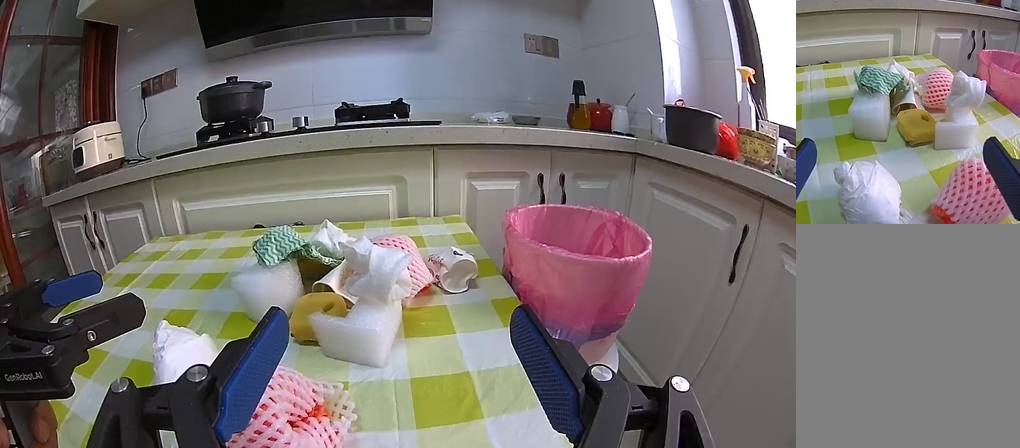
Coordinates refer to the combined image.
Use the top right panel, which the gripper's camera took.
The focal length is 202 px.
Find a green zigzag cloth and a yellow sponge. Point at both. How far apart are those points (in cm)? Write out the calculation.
Green zigzag cloth: at (878, 80), depth ≈ 30.5 cm
Yellow sponge: at (916, 127), depth ≈ 30.5 cm
Difference in the image plane ≈ 9.3 cm
Depth difference = 30.5 − 30.5 = 0.0 cm
Straight-line distance = √(difference in the image plane² + depth difference²) = √(9.3² + 0.0²) = 9.3 cm
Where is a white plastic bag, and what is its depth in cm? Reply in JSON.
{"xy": [870, 199], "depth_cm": 16.1}
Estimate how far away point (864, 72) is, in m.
0.318
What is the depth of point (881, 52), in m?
0.673
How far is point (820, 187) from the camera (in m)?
0.223
